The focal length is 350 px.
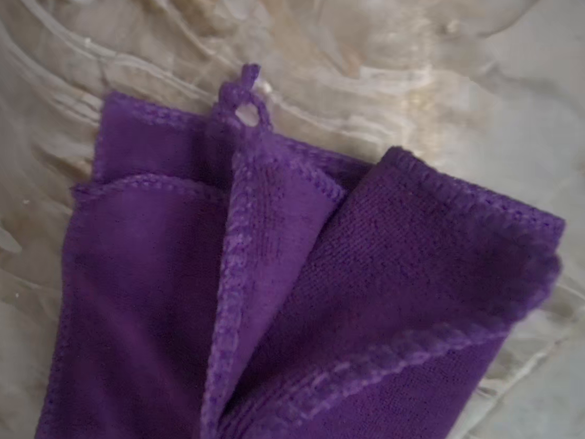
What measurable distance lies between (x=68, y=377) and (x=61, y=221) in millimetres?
63

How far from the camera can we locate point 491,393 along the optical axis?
0.162m

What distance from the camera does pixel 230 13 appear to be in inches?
4.98

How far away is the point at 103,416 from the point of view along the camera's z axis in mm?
132

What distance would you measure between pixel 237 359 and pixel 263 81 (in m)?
0.089

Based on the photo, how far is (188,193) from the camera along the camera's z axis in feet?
0.422

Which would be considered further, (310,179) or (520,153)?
(520,153)

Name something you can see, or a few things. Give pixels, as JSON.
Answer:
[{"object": "purple cloth", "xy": [395, 270]}]

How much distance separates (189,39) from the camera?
0.412 ft

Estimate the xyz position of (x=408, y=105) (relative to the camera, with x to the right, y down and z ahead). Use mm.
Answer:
(37, -35, 139)

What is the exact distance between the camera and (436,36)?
0.137 meters

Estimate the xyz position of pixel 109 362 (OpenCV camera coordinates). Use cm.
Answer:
(-7.7, 5.6, 13.1)

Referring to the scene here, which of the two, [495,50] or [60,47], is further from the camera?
[495,50]

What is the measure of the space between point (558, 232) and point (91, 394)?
187 mm

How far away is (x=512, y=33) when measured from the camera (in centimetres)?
14.0

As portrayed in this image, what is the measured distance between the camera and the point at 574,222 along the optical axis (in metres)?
0.154

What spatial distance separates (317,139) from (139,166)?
6.6 centimetres
